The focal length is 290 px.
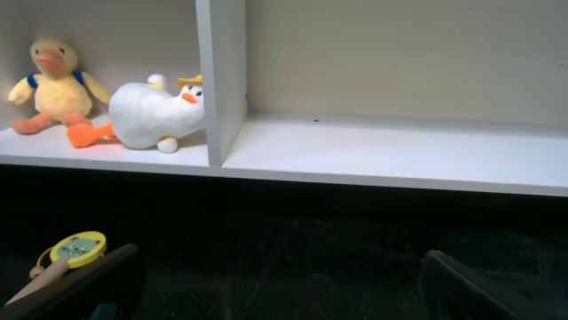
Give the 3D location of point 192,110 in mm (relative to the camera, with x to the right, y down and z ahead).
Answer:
(-99, -57, 318)

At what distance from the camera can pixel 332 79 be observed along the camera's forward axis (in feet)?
1.412

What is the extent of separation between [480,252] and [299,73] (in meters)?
0.324

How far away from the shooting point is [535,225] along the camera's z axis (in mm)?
365

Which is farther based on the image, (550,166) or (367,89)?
(367,89)

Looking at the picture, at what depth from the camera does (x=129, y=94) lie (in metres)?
0.311

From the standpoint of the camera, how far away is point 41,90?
37.0 centimetres

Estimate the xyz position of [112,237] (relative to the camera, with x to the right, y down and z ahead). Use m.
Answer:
(-0.200, 0.088, 0.339)

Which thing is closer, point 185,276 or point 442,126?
point 185,276

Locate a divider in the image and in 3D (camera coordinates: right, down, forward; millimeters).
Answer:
(222, 80), at (-62, -85, 299)

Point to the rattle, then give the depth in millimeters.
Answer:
[76,251], 297 millimeters

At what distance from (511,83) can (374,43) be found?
20.7 centimetres

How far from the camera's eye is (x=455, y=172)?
0.313 metres

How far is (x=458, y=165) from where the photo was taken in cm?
32.7

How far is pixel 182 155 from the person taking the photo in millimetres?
330

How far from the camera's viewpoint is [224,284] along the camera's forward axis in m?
0.285

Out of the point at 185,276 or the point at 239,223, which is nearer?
the point at 185,276

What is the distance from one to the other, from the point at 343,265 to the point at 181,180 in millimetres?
273

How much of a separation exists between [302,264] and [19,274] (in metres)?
0.288
